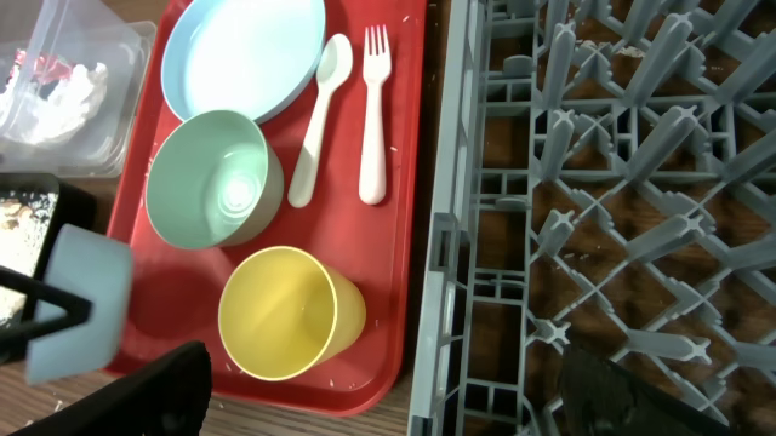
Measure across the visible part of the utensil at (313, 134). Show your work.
Physical size ≈ 15.5 cm
Edge pixels: (292, 203), (344, 37)
Apparent size = sqrt((344 - 292)^2 + (203 - 37)^2) = 174 px
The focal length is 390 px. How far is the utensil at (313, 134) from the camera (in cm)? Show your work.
Distance from the camera = focal length * physical size / apparent size = 390 * 15.5 / 174 = 34.7 cm
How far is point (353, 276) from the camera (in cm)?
30.3
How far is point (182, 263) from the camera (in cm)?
35.7
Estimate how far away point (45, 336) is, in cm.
24.6
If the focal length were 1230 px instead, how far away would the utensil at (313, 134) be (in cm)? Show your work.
Distance from the camera = focal length * physical size / apparent size = 1230 * 15.5 / 174 = 109.6 cm
